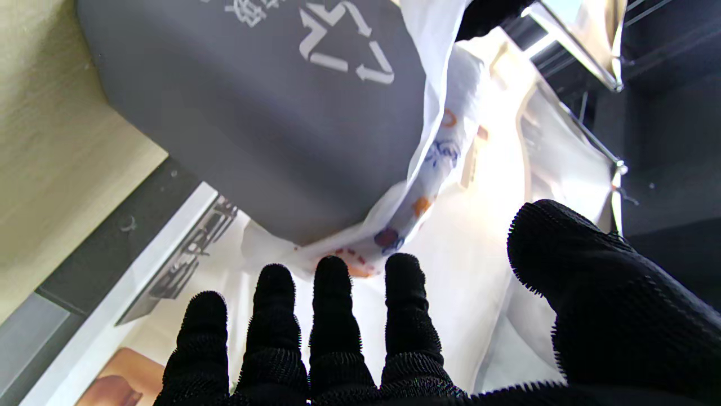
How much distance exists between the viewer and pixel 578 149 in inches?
42.43

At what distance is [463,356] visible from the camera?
0.555 metres

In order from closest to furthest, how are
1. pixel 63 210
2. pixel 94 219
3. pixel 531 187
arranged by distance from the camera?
pixel 63 210 → pixel 94 219 → pixel 531 187

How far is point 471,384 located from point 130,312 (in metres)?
0.569

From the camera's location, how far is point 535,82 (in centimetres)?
113.8

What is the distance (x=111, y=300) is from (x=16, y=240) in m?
0.150

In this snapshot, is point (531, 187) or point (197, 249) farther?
point (531, 187)

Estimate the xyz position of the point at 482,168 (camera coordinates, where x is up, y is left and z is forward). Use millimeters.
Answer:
(93, -335, 780)

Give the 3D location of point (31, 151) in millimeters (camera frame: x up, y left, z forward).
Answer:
(39, 236, 224)

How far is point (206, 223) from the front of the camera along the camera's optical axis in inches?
18.58

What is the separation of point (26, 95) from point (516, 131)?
1.075 metres

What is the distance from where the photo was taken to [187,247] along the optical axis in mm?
450

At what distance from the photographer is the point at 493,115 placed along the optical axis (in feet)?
3.147

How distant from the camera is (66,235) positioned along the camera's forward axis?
0.359 m

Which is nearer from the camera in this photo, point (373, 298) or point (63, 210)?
point (63, 210)

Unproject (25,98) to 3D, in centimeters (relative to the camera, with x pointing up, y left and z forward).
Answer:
(6.7, 20.5, 18.9)

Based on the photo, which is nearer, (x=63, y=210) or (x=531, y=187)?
(x=63, y=210)

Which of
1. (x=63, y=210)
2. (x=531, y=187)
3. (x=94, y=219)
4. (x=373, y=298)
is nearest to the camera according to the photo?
(x=63, y=210)

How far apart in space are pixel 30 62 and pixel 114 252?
0.312 meters

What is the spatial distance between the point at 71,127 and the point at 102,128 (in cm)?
4.2

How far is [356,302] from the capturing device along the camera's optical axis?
1.636 ft

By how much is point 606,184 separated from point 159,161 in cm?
132.2

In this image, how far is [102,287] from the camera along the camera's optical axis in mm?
397
